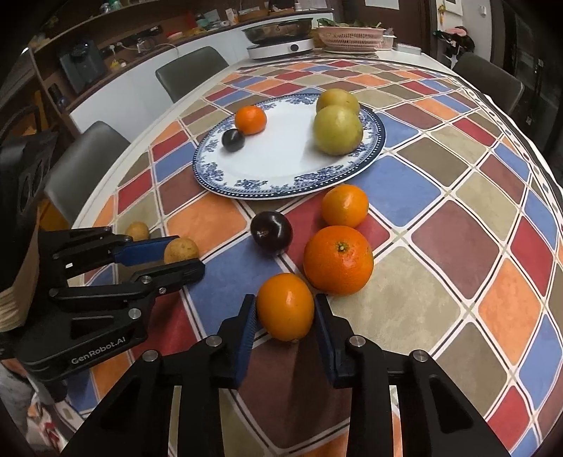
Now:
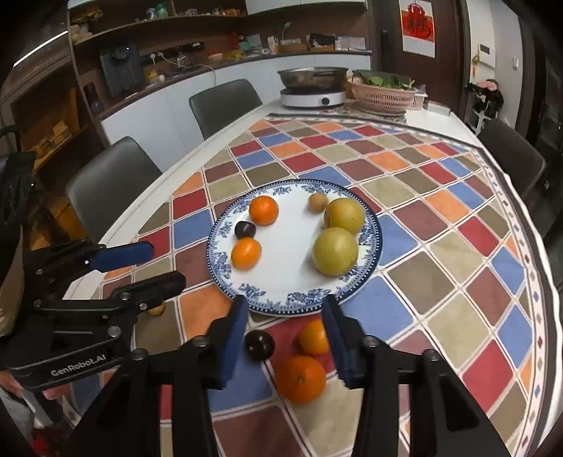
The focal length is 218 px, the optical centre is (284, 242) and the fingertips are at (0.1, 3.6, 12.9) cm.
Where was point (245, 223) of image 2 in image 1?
[232, 130]
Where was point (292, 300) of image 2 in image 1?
[301, 180]
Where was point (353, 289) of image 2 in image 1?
[367, 160]
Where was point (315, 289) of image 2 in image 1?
[325, 168]
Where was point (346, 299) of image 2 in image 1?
[362, 170]
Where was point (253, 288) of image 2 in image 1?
[251, 181]
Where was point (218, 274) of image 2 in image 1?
[208, 180]
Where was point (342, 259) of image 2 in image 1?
[347, 129]
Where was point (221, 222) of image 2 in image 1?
[206, 141]
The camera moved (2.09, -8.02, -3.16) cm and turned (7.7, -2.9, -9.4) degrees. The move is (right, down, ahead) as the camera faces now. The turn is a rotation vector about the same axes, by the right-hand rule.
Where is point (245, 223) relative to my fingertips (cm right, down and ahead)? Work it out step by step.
Same point in image 1: (232, 130)
Lens distortion: too large to triangulate
Estimated depth ≈ 26.8 cm
Right of the camera ≈ -5.0 cm
Down from the camera ≈ -2.4 cm
From the fingertips = (right, down, depth) - fingertips = (-5.0, -2.4, 26.8) - (0.1, 3.6, 12.9) = (-5.1, -6.0, 13.9) cm
Would closing now pinch that exact spot? no
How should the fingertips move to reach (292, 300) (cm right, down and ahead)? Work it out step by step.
Same point in image 1: (301, 180)
Lens distortion: small
Corrected for the turn = (301, 180) rotated by (-7.7, 2.9, 9.4) degrees = (319, 215)
Parallax in y = 215 - 300 = -85 px
Pixels from centre = 215 - 242 = -27 px
Depth = (focal length · move down - pixels from centre · move ahead) / parallax = (218 · (-8.02) - (-27) · (-3.16)) / (-85) = (-1748.36 - 85.32) / (-85) = -1833.68 / (-85) = 21.6 cm
Right of the camera ≈ 0.8 cm
Down from the camera ≈ 5.9 cm
From the fingertips = (right, down, depth) - fingertips = (0.8, 5.9, 21.6) - (0.1, 3.6, 12.9) = (0.7, 2.3, 8.7) cm
Would closing now pinch that exact spot? no
